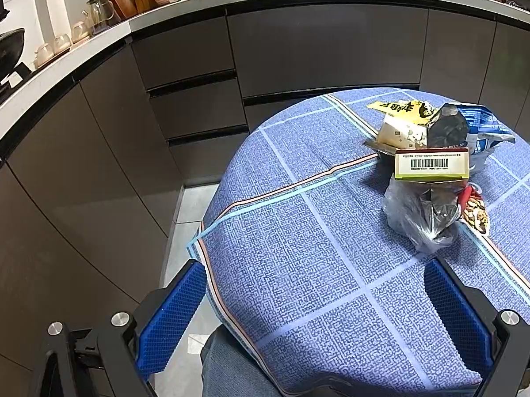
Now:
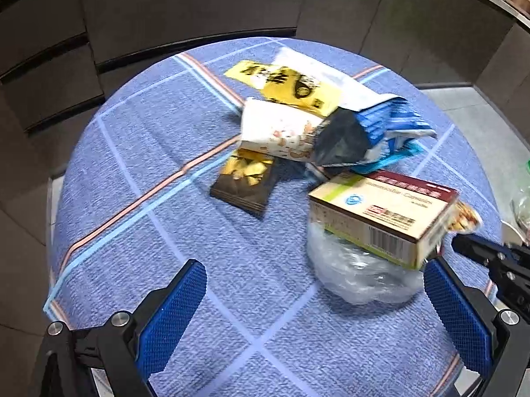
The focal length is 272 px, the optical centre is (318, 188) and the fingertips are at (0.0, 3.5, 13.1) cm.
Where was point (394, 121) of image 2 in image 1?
[483, 126]
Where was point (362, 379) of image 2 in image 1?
[439, 335]
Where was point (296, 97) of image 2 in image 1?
[421, 117]
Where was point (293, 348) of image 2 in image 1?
[391, 297]
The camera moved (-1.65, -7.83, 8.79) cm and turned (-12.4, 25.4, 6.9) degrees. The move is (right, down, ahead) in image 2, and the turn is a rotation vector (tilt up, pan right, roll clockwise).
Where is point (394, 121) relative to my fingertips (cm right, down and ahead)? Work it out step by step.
Same point in image 1: (483, 126)
Lens distortion: too large to triangulate
Estimated depth ≈ 21.9 cm
Right of the camera ≈ 6.4 cm
Down from the camera ≈ -5.7 cm
From the fingertips = (right, down, depth) − fingertips = (6.4, -5.7, 21.9) − (0.0, 3.5, 13.1) = (6.4, -9.2, 8.8) cm
Between the fingers? no
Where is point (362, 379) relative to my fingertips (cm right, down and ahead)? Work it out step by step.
Same point in image 1: (439, 335)
Lens distortion: too large to triangulate
Estimated depth ≈ 18.1 cm
Right of the camera ≈ 3.7 cm
Down from the camera ≈ 15.7 cm
From the fingertips = (right, down, depth) − fingertips = (3.7, 15.7, 18.1) − (0.0, 3.5, 13.1) = (3.7, 12.2, 5.0) cm
Between the fingers? no
